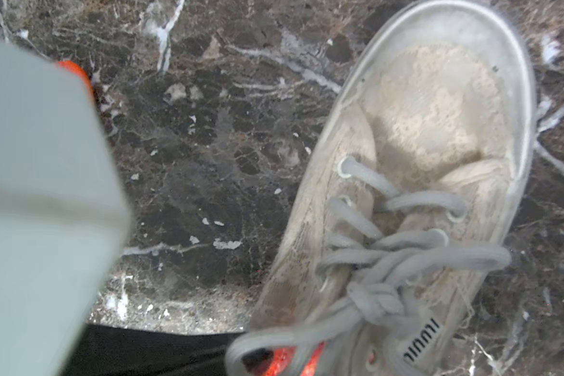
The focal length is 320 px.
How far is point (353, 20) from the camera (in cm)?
19.8
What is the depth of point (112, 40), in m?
0.231
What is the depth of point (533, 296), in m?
0.165
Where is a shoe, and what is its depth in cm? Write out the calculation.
Location: (439, 88)
Edge pixels: (291, 215), (475, 295)
Size in the image = sqrt((475 - 291)^2 + (295 - 215)^2) = 201 px
Real size ≈ 8.1 cm
Distance = focal length * real size / size in the image = 320 * 8.1 / 201 = 12.9 cm
